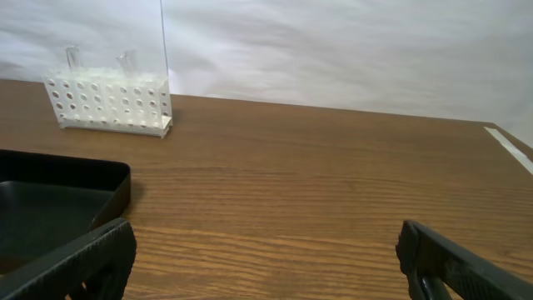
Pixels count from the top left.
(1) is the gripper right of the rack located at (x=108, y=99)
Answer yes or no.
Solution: yes
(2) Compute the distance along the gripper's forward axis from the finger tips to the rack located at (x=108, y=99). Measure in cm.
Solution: 34.2cm
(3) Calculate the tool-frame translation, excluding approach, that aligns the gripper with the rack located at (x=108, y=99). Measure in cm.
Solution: left by 25.5cm, then down by 5.6cm
